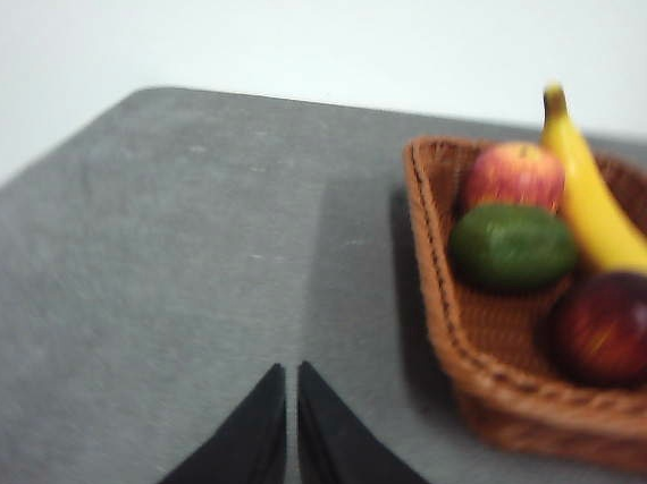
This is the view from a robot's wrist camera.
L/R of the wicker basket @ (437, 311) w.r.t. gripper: right
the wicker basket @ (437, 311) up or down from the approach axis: down
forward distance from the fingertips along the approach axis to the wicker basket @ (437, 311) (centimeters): 11.3
